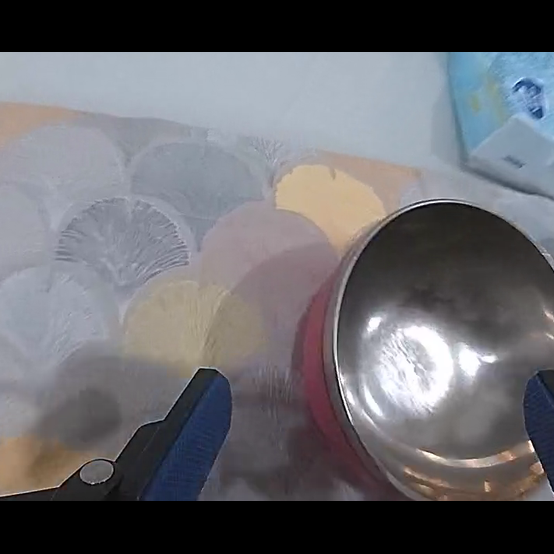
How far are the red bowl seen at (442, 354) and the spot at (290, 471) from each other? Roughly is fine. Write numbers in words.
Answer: three inches
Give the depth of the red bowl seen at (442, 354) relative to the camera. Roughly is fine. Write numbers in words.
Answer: eight inches
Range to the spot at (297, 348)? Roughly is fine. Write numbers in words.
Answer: eight inches
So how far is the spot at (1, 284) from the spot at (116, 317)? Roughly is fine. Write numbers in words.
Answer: two inches
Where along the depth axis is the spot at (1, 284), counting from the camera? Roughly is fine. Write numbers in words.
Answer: seven inches
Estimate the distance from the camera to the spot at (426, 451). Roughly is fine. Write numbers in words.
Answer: seven inches
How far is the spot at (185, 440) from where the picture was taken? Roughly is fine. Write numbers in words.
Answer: four inches
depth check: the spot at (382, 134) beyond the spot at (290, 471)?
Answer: yes
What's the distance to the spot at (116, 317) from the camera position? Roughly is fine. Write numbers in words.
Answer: seven inches
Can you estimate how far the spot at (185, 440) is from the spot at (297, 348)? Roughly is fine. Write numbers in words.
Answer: four inches
